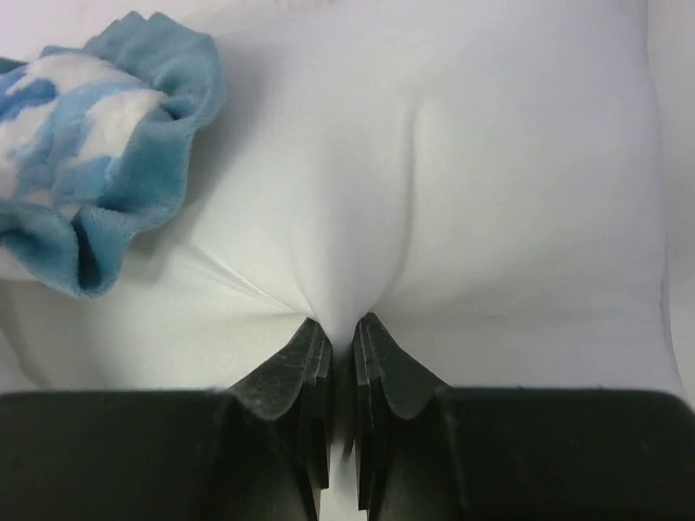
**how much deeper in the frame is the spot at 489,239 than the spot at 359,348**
around 7.4 cm

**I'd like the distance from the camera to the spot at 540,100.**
around 18.8 cm

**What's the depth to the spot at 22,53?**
around 44.8 cm

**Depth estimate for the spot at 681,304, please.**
around 29.6 cm

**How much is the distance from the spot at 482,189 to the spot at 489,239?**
around 2.1 cm

